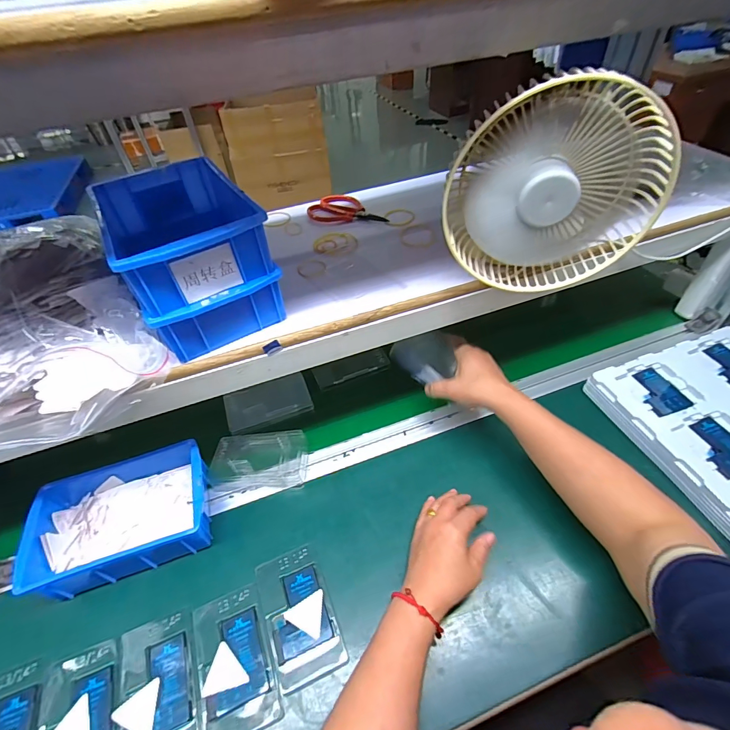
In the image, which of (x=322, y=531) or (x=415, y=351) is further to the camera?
(x=415, y=351)

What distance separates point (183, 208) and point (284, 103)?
7.030ft

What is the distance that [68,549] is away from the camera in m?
0.471

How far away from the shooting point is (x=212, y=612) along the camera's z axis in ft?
1.440

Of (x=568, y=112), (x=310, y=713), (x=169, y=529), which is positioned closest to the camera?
(x=568, y=112)

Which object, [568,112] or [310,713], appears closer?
[568,112]

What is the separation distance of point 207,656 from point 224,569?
87 millimetres

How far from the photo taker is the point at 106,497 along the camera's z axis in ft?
1.716

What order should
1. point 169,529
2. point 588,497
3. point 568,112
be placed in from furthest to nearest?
point 169,529 > point 588,497 > point 568,112

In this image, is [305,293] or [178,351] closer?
[178,351]

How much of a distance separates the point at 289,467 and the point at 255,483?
0.170 ft

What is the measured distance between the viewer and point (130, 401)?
37.1 cm

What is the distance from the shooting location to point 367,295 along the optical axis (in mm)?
456

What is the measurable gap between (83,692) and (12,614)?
0.154 meters

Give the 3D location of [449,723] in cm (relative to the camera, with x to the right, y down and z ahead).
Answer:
(8.1, 34.3, 37.4)

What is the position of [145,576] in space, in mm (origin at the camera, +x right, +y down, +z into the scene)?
(-268, 257, 477)

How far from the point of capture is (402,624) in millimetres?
377

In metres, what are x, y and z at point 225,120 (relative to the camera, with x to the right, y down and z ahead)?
(-0.809, -1.420, 2.275)

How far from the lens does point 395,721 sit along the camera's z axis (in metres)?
0.333

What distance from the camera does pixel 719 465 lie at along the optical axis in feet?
1.627

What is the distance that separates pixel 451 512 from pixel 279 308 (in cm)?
30.3

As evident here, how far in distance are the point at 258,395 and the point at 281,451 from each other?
11.2 centimetres

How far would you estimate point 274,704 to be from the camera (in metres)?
0.386
